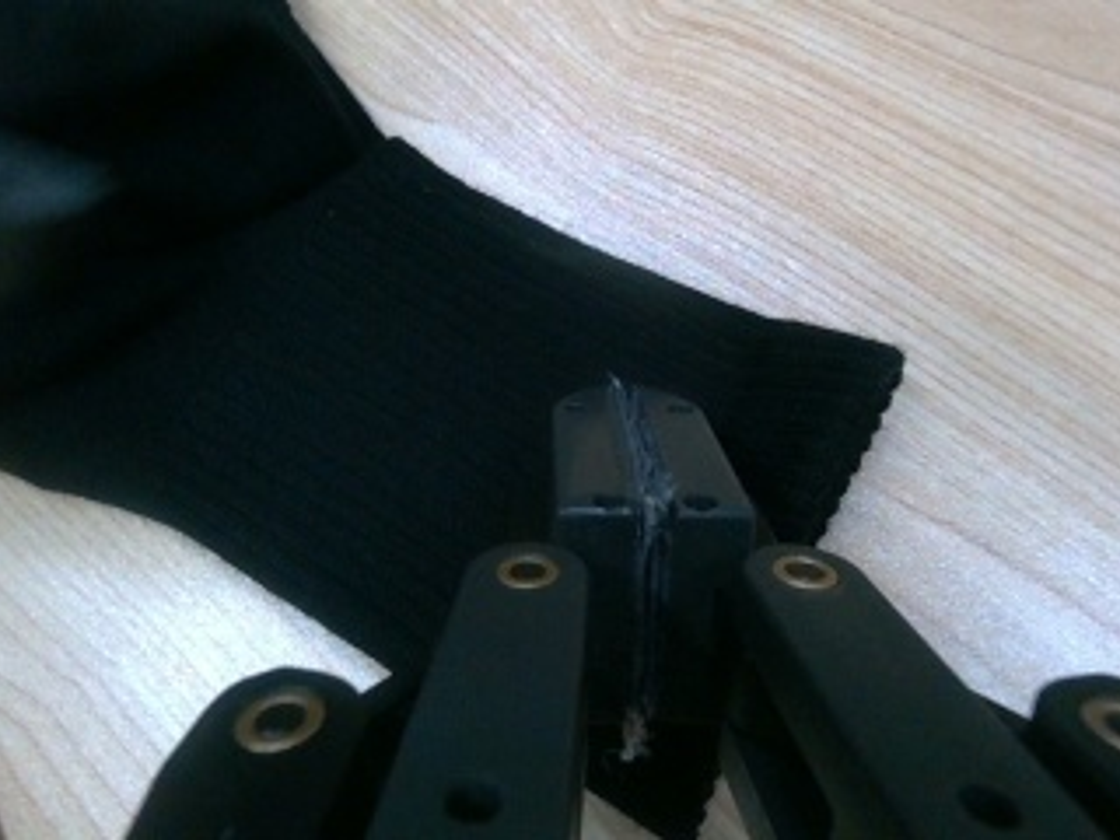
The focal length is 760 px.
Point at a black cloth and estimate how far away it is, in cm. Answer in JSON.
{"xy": [313, 341], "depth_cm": 10.9}
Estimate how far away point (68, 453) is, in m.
0.11
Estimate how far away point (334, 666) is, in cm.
9.2
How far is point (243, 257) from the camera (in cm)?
12.0
